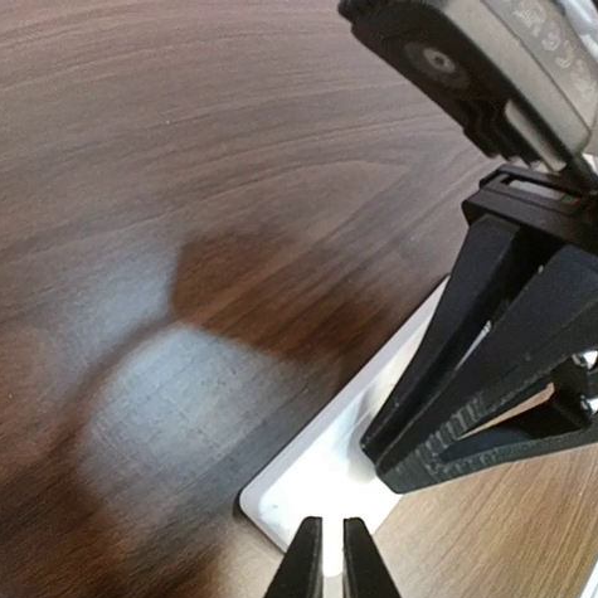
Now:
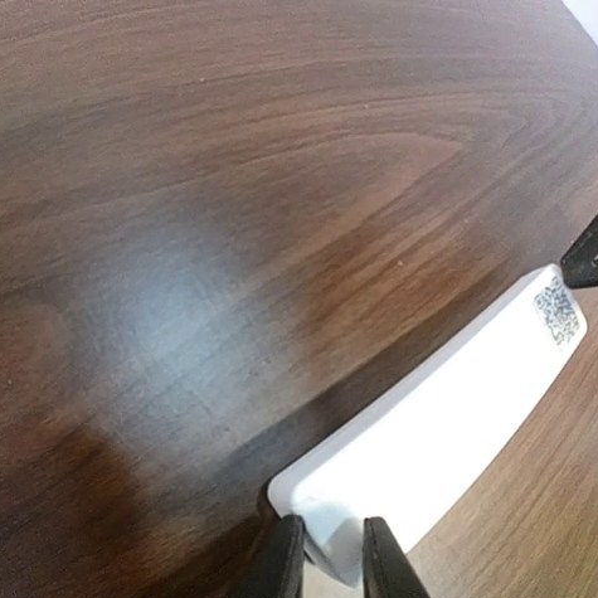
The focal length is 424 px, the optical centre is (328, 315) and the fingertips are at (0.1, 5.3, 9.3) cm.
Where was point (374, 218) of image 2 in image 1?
[325, 241]
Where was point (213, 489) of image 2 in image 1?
[190, 484]
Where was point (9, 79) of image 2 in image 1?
out of view
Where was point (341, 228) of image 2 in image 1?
[295, 252]
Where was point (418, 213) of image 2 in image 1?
[366, 234]
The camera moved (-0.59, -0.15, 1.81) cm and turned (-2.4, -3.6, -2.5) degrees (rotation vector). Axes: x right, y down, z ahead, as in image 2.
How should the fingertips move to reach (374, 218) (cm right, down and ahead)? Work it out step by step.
In image 1: (325, 241)
Lens distortion: small
With the camera's turn undone = (325, 241) rotated by (2.4, 3.6, 2.5) degrees = (355, 223)
Shift in x = 355 - 374 = -19 px
Pixels from centre = 355 - 328 = 27 px
Depth = (focal length · move right - pixels from centre · move ahead) / shift = (424 · (-0.59) - 27 · 1.81) / (-19) = (-250.16 - 48.87) / (-19) = -299.03 / (-19) = 15.7 cm
Right of the camera = (x - centre x) · depth / focal length = (374 - 328) · 15.7 / 424 = 1.7 cm
Down from the camera = (y - centre y) · depth / focal length = (218 - 315) · 15.7 / 424 = -3.6 cm
From the fingertips = (right, down, depth) - fingertips = (1.7, -3.6, 15.7) - (0.1, 5.3, 9.3) = (1.6, -8.9, 6.4) cm
If I closed now, would that point be between the fingertips? no
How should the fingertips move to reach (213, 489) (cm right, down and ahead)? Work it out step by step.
In image 1: (190, 484)
Lens distortion: too large to triangulate
Estimated depth ≈ 10.3 cm
Right of the camera ≈ -3.1 cm
Down from the camera ≈ 4.6 cm
From the fingertips = (right, down, depth) - fingertips = (-3.1, 4.6, 10.3) - (0.1, 5.3, 9.3) = (-3.2, -0.7, 1.0) cm
If I closed now, would that point be between the fingertips? maybe
